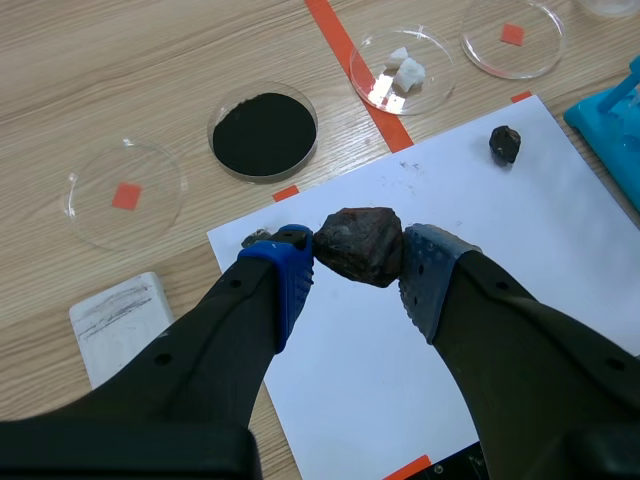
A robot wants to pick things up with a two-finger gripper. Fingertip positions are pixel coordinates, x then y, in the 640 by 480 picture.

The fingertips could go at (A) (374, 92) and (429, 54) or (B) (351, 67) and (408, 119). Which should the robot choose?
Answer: A

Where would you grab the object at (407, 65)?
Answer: [[382, 88], [424, 60]]

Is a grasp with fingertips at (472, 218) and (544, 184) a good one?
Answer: No

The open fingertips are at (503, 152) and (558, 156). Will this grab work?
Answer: No

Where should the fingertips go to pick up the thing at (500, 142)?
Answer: [[476, 147], [526, 150]]

